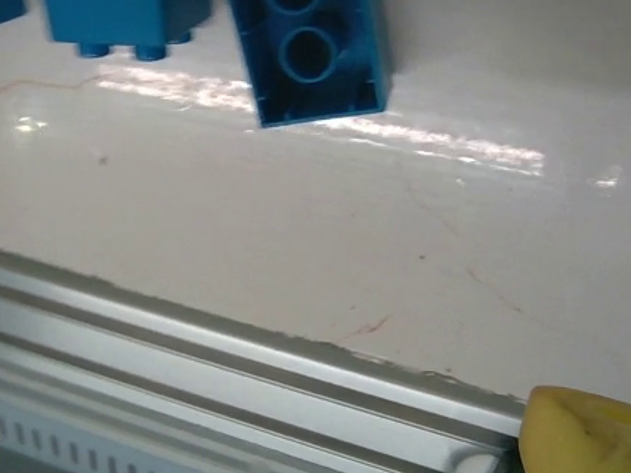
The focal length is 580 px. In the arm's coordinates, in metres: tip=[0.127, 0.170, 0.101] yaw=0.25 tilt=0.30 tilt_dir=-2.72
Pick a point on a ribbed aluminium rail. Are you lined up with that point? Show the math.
Ribbed aluminium rail: pixel (149, 354)
Spot straight below the gripper: (349, 172)
Offset right in the image ≈ -0.075 m
Offset up in the image ≈ -0.099 m
Image right, in the arm's axes = (cos(yaw), sin(yaw)) = (cos(0.25), sin(0.25)) = (0.969, 0.247)
Image up, in the arm's axes = (-sin(yaw), cos(yaw)) = (-0.247, 0.969)
Move = offset right × image right + offset up × image up = -0.075 × (0.969, 0.247) + (-0.099) × (-0.247, 0.969) = (-0.048, -0.114) m
Target = tip + move = (0.127, 0.170) + (-0.048, -0.114) = (0.079, 0.056) m
Distance to move = √((-0.048)² + (-0.114)²) = 0.124 m
Lined up (within 0.02 m)? 0.124 ≥ 0.02, so no
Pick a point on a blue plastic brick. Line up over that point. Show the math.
Blue plastic brick: pixel (305, 14)
Spot straight below the gripper: (349, 172)
Offset right in the image ≈ -0.012 m
Offset up in the image ≈ 0.047 m
Image right, in the arm's axes = (cos(yaw), sin(yaw)) = (cos(0.25), sin(0.25)) = (0.969, 0.247)
Image up, in the arm's axes = (-sin(yaw), cos(yaw)) = (-0.247, 0.969)
Move = offset right × image right + offset up × image up = -0.012 × (0.969, 0.247) + 0.047 × (-0.247, 0.969) = (-0.023, 0.043) m
Target = tip + move = (0.127, 0.170) + (-0.023, 0.043) = (0.104, 0.213) m
Distance to move = √((-0.023)² + 0.043²) = 0.049 m
Lined up before moving (within 0.02 m)? 0.049 ≥ 0.02, so no
